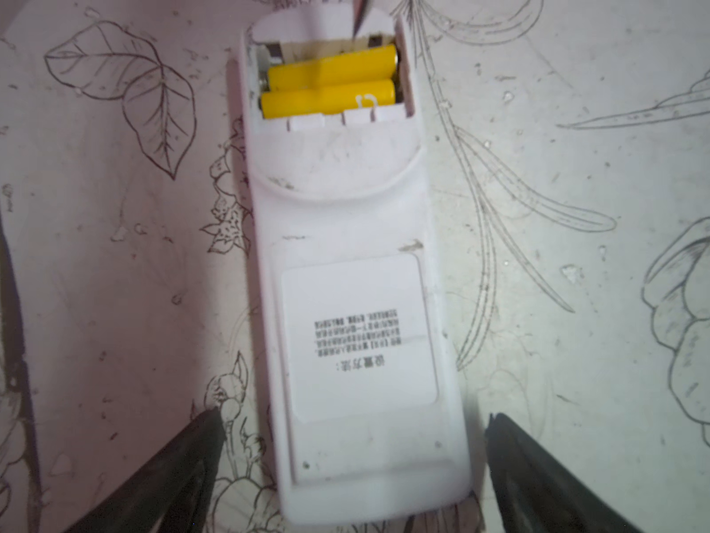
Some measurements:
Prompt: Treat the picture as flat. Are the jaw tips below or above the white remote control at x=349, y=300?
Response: below

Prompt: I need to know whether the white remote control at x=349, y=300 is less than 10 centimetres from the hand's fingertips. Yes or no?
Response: yes

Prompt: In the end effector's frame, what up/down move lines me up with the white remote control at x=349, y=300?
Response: up 3.9 centimetres

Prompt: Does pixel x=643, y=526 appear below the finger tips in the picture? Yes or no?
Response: yes

